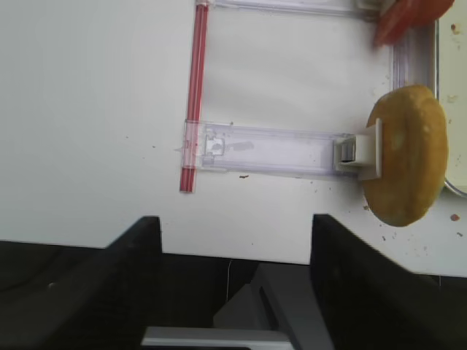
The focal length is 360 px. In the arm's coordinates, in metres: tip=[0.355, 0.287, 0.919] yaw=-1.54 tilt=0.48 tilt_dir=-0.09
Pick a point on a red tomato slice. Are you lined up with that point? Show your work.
Red tomato slice: at (396, 20)
Where the gripper would land: (221, 215)
Gap right in the picture ≈ 0.124 m
Gap up in the picture ≈ 0.139 m
Picture right, in the arm's axes = (cos(yaw), sin(yaw)) = (cos(-1.54), sin(-1.54)) = (0.031, -1.000)
Picture up, in the arm's axes = (-sin(yaw), cos(yaw)) = (1.000, 0.031)
Move = gap right · picture right + gap up · picture up = 0.124 · (0.031, -1.000) + 0.139 · (1.000, 0.031) = (0.143, -0.120) m
Target = tip + move = (0.355, 0.287) + (0.143, -0.120) = (0.498, 0.167) m
Length of the move = √(0.143² + (-0.120)²) = 0.187 m
Lined up (within 0.02 m)? 0.187 ≥ 0.02, so no
